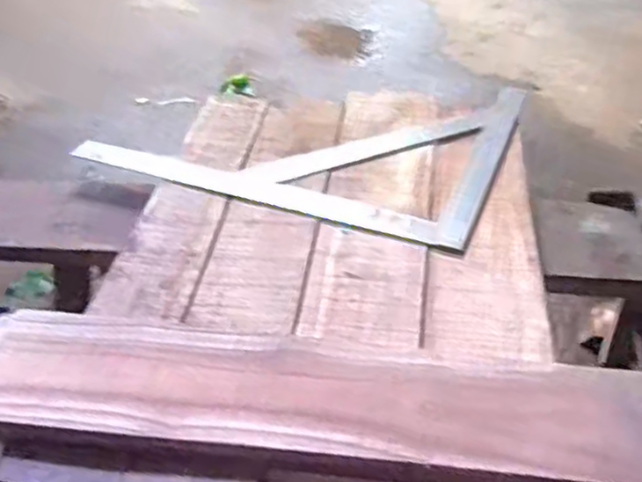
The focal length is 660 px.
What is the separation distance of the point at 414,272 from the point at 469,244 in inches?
3.37

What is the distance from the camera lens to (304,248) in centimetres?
81.9

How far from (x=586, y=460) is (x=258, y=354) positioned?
318 millimetres

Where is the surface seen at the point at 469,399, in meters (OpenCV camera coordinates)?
(0.137, 0.147, 0.607)

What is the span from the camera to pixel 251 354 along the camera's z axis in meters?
0.657

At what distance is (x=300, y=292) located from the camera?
762 millimetres

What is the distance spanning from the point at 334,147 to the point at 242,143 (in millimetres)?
141

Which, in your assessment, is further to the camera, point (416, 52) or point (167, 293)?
point (416, 52)

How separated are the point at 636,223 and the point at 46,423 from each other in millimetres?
739

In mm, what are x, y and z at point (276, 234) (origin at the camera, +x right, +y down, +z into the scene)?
(-57, -8, 839)

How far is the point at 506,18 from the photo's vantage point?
7.893 ft

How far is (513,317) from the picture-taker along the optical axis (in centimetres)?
72.0

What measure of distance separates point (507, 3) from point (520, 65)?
0.538 m

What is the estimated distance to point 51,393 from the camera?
0.639m

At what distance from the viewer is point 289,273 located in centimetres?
78.9

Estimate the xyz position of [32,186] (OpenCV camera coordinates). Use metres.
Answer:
(-0.444, -0.083, 1.007)

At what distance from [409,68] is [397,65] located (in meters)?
0.058

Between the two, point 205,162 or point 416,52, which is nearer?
point 205,162

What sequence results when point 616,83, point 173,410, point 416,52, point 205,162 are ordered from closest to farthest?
point 173,410 < point 205,162 < point 616,83 < point 416,52

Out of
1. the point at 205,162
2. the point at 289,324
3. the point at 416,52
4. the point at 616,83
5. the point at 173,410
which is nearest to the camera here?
the point at 173,410

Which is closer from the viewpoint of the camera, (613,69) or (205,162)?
(205,162)

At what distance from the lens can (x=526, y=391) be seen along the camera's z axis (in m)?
0.601

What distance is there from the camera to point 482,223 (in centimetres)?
82.9
